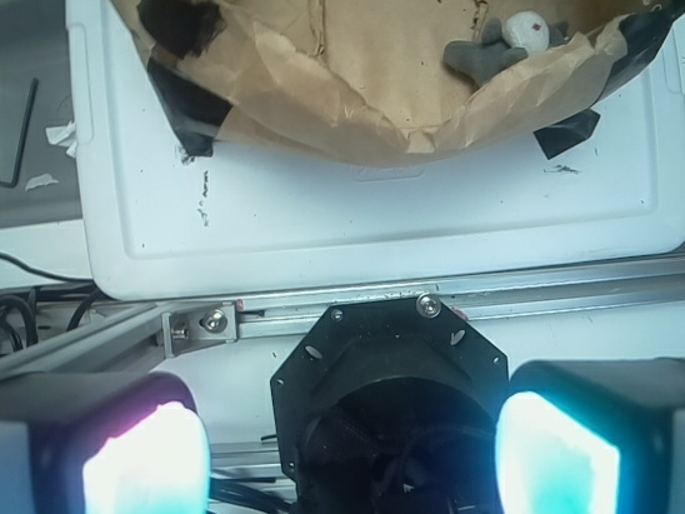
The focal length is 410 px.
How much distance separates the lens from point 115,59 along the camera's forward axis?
28.0 centimetres

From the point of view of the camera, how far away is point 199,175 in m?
0.280

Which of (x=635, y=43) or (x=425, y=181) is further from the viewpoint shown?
(x=425, y=181)

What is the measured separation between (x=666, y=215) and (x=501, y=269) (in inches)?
4.95

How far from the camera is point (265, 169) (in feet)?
0.920

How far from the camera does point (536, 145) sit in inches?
11.01

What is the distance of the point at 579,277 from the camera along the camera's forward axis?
0.278 m

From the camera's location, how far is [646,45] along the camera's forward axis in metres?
0.152

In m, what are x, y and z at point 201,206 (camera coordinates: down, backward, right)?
(-0.034, -0.280, -0.096)

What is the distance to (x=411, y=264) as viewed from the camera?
0.915ft

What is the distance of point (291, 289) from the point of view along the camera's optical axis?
280 mm

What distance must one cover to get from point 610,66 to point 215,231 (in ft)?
0.777

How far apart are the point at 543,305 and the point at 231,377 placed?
218mm

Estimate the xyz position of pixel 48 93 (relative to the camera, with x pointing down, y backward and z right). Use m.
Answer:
(-0.124, -0.292, -0.223)

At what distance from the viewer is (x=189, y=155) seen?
280mm

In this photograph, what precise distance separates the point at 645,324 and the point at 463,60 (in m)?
0.220

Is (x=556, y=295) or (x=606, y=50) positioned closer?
(x=606, y=50)

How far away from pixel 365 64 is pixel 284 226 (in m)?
0.124

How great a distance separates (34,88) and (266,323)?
25.4 centimetres

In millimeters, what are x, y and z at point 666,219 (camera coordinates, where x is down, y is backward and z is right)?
(-26, -278, 228)

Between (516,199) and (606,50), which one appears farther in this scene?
(516,199)
